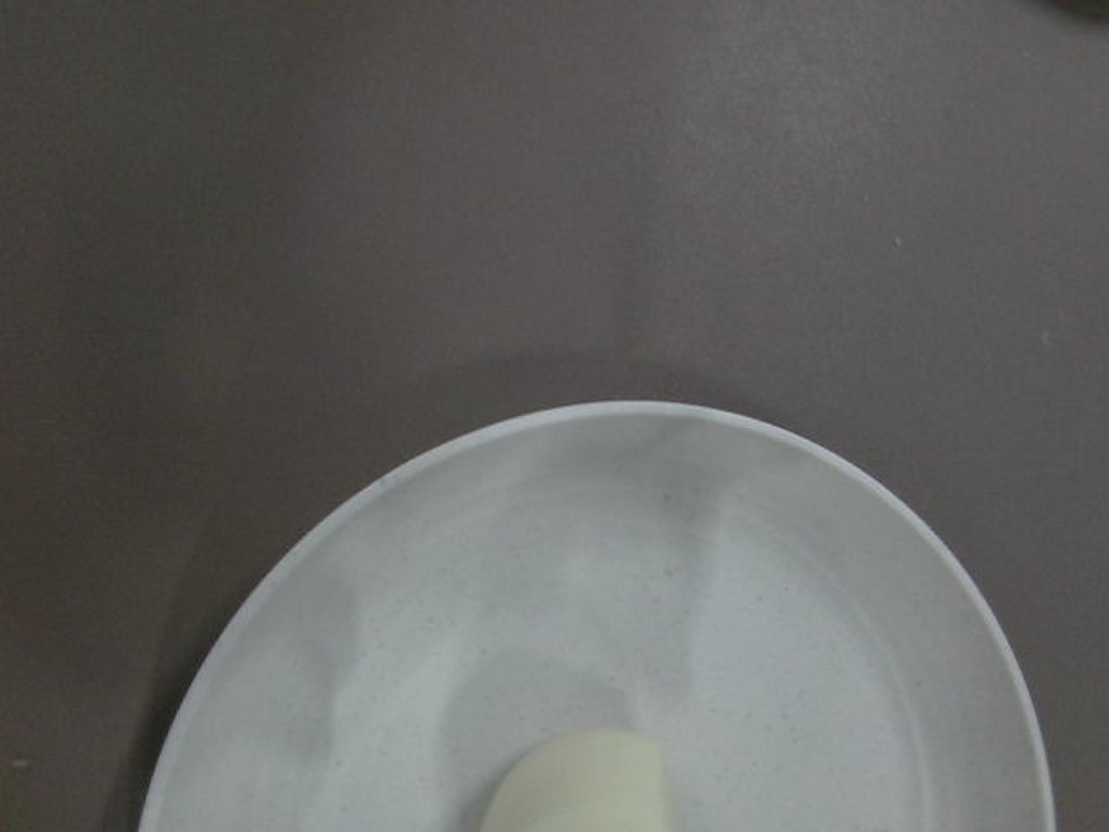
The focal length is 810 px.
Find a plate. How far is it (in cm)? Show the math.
Location: (676, 572)
Edge pixels: (234, 617), (993, 617)
Size in the image = 993 - 234 = 759 px
Actual size ≈ 16.7 cm
Depth = focal length · actual size / size in the image = 810 · 16.7 / 759 = 17.8 cm
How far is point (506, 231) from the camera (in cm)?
20.0
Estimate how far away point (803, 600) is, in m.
0.20
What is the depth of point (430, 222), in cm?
19.7
